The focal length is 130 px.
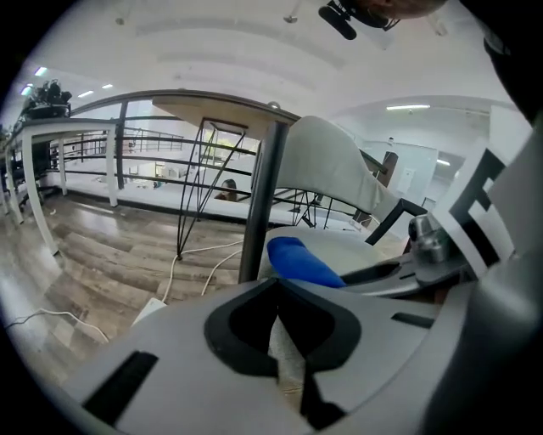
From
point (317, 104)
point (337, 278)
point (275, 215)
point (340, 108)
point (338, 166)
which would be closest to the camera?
point (337, 278)

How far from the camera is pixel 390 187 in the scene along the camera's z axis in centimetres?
270.5

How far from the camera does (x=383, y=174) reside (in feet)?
4.560

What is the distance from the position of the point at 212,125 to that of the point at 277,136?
622 mm

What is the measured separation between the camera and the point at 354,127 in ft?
10.260

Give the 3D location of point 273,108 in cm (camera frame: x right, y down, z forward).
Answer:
(0.0, -36.2, 35.1)

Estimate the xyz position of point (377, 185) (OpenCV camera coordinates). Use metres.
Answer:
(0.388, -0.118, 0.393)

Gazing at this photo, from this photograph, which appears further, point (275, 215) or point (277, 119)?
point (275, 215)

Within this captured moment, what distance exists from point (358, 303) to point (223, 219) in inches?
43.72

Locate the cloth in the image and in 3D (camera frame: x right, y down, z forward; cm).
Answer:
(301, 260), at (3.1, 4.7, 13.5)

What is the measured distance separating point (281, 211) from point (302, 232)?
3.413 feet

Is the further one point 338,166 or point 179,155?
point 179,155

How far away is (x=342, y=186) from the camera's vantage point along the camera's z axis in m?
0.445

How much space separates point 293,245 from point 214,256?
2.309ft

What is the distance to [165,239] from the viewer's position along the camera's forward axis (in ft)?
2.274

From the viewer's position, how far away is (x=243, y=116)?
0.390 m

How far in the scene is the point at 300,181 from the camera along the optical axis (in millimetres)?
405

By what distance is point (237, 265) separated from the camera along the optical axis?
0.710m

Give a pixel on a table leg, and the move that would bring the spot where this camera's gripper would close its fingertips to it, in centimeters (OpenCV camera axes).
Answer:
(259, 203), offset (-2.2, -6.7, 1.6)
